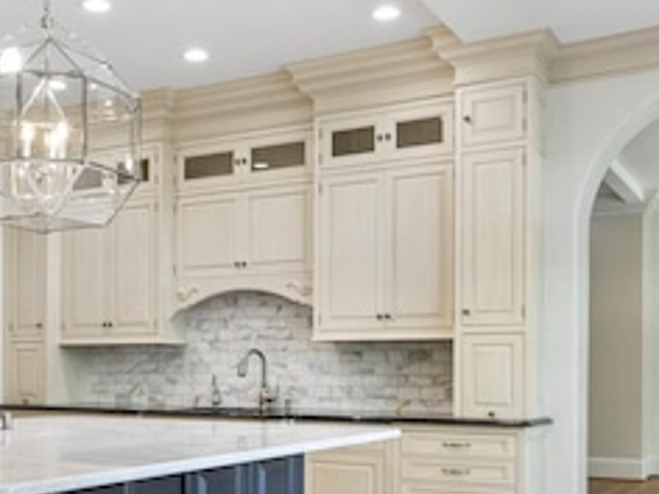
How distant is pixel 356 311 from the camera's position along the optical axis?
5.48m

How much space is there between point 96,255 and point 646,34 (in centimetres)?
351

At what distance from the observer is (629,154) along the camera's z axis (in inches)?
322

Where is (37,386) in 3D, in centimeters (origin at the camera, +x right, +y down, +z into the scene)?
(-202, 96, 633)

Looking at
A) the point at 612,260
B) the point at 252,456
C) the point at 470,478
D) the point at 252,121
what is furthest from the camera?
the point at 612,260

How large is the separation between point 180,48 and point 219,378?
2.18 metres

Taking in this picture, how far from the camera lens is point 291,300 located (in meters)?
5.92

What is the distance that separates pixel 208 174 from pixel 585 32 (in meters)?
2.38

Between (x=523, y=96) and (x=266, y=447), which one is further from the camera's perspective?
(x=523, y=96)

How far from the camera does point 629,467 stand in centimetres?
961

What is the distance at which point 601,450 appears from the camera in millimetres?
9790

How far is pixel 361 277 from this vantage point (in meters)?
5.49

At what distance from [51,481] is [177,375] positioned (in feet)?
15.2

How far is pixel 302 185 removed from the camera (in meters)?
5.87

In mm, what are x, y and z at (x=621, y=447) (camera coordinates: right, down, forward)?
(2854, 2022, 9723)

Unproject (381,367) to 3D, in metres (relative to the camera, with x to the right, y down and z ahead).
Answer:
(0.30, 0.74, 5.87)

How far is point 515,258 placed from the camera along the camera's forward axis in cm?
505

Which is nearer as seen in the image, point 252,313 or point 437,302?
point 437,302

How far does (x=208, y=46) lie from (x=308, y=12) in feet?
2.29

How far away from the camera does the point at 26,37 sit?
3.44 m

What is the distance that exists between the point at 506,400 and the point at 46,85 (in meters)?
2.97

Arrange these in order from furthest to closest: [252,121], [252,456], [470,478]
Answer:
[252,121] → [470,478] → [252,456]

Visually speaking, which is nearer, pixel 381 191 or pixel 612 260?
pixel 381 191
